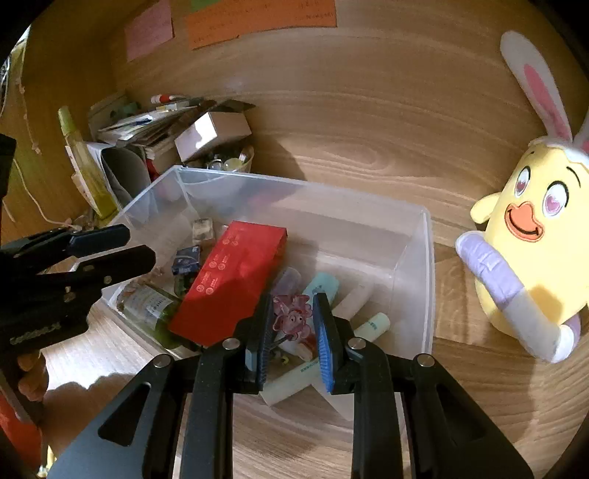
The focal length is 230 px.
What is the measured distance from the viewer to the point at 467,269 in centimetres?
19.5

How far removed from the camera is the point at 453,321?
0.527 ft

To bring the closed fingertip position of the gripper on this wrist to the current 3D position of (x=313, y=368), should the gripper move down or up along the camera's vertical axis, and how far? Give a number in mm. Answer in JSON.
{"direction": "down", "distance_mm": 46}

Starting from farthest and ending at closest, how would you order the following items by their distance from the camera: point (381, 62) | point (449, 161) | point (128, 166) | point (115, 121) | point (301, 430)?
point (115, 121), point (128, 166), point (449, 161), point (381, 62), point (301, 430)

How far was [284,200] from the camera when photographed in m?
0.20

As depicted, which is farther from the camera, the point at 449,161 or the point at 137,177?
the point at 137,177

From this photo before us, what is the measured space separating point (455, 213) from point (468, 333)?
0.499 feet

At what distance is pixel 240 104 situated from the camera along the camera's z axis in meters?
0.24

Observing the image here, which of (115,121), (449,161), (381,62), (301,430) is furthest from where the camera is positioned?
(115,121)

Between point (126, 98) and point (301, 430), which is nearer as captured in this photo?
point (301, 430)

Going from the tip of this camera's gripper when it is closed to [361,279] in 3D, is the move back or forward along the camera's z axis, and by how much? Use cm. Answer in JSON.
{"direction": "forward", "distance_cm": 7.3}

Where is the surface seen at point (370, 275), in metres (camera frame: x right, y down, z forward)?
(0.075, 0.029, 0.205)

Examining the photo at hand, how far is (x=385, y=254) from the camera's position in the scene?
19.5cm

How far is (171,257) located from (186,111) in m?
0.18

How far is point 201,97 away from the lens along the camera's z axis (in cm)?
26.9

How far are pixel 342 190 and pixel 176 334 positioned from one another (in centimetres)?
16.4

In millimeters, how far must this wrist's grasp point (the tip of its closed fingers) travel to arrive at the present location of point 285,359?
55

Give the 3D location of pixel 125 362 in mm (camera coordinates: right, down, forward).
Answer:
(-156, 112, 152)

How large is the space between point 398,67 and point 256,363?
259mm

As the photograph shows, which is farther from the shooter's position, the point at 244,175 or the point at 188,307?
the point at 244,175

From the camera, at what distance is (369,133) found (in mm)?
222

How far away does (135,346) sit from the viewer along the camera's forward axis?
0.16m

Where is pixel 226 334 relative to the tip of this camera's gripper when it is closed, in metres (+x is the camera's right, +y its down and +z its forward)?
(-0.044, 0.023, 0.011)

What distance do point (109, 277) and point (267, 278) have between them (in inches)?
4.57

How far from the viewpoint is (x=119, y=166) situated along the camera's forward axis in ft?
0.72

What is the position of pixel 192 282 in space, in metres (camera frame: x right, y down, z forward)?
(-0.088, 0.033, 0.190)

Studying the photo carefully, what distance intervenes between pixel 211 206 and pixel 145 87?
12.30 inches
